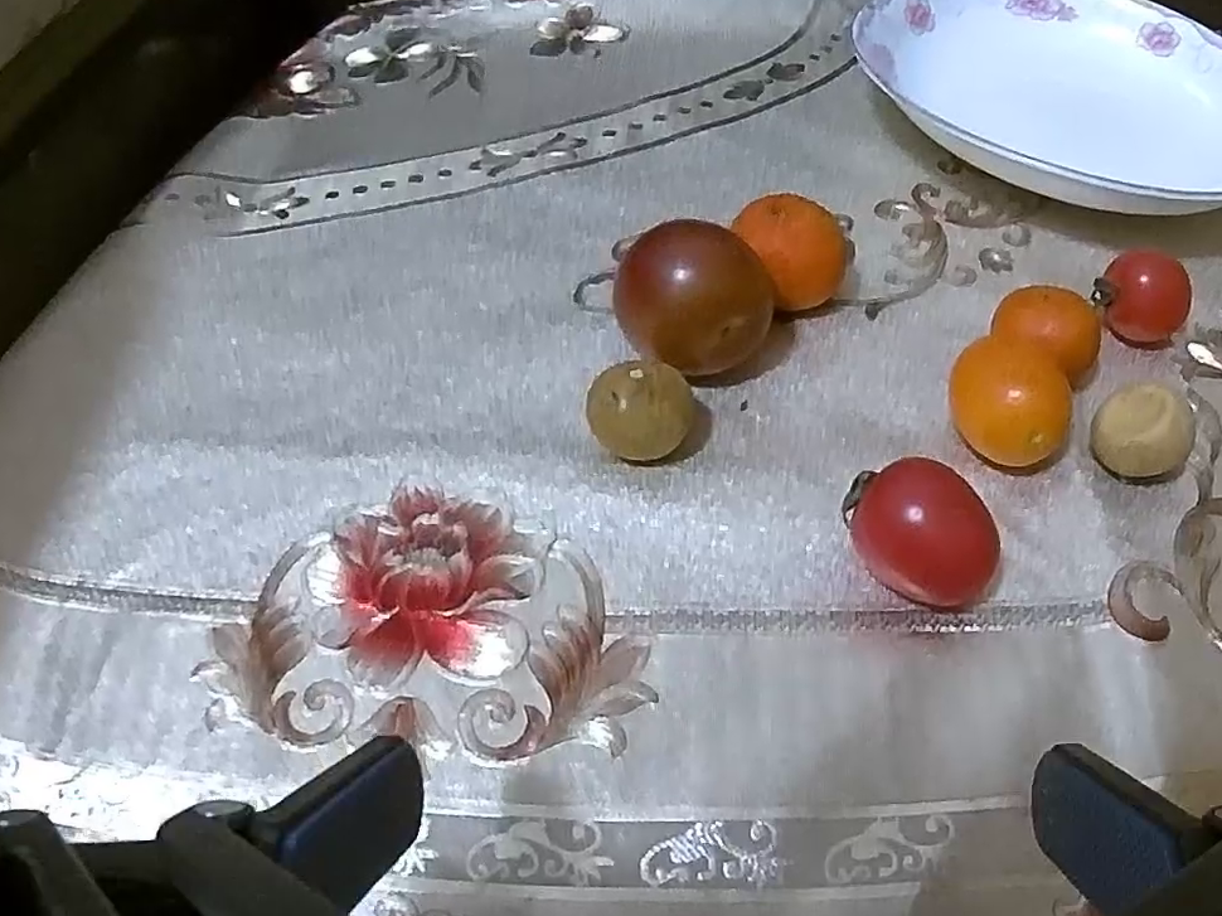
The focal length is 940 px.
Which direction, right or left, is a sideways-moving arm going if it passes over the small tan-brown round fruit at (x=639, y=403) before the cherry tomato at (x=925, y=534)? right
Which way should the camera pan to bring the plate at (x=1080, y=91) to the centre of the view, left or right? right
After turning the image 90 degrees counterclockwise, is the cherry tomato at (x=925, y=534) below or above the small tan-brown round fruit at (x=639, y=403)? above
